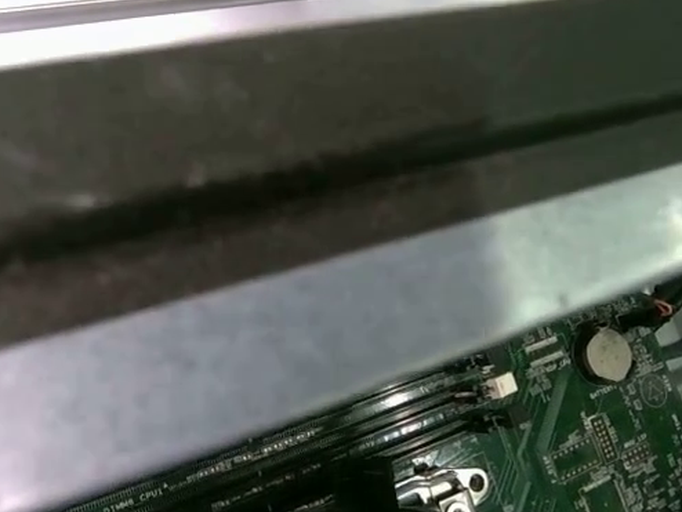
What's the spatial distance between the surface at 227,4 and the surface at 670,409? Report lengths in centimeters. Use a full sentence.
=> The vector from the surface at 227,4 to the surface at 670,409 has a length of 24.2 centimeters.
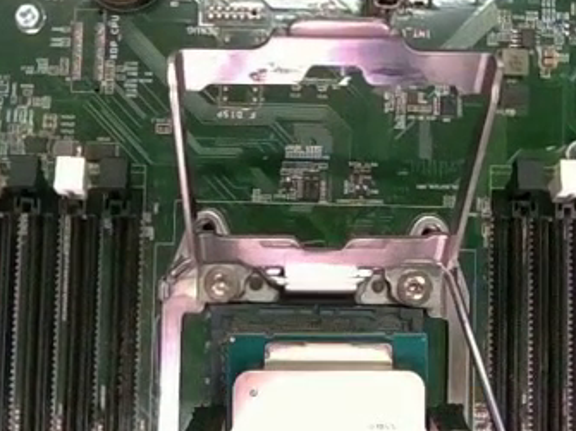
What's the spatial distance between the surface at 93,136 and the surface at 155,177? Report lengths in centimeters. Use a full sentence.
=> The vector from the surface at 93,136 to the surface at 155,177 has a length of 1.9 centimeters.
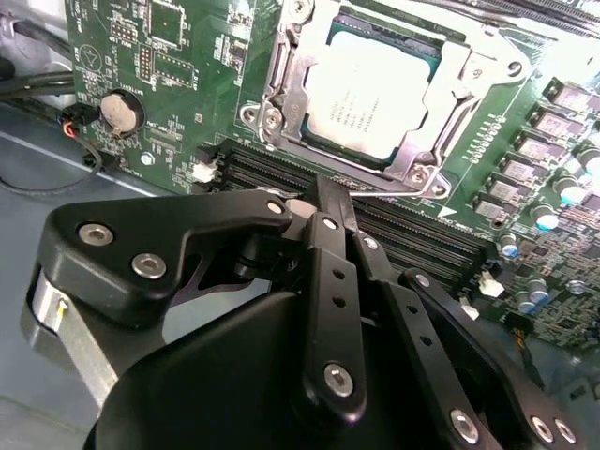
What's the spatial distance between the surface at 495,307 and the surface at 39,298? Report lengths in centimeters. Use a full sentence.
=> The vector from the surface at 495,307 to the surface at 39,298 has a length of 20.6 centimeters.
